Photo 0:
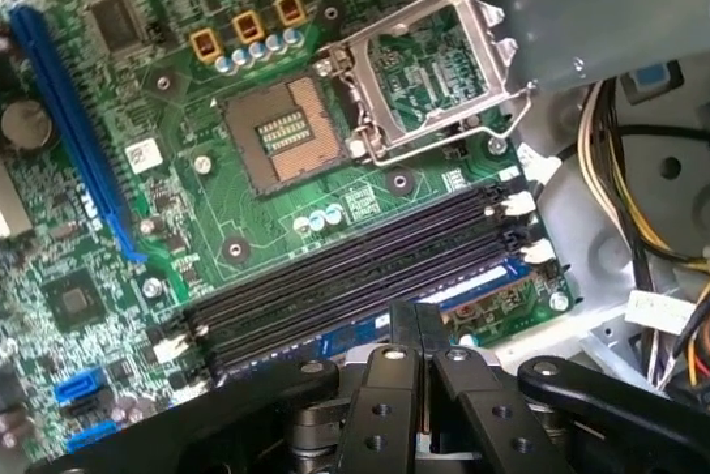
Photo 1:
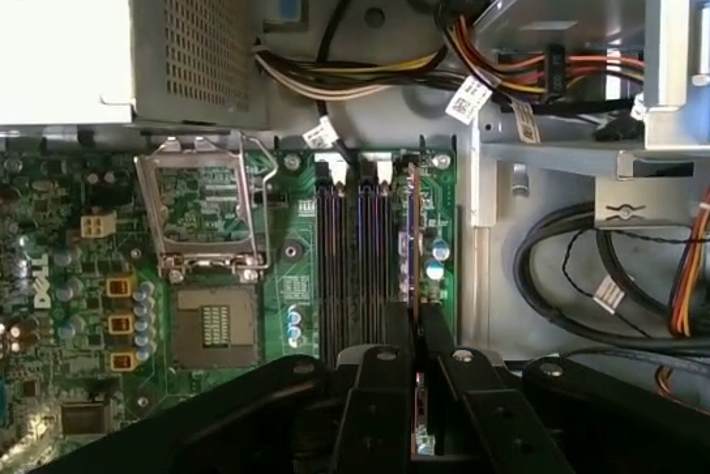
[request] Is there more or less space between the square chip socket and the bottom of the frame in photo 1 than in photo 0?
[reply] Less
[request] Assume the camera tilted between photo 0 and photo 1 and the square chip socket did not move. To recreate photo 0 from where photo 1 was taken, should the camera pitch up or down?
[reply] Down
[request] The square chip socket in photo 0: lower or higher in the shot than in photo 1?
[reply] Higher
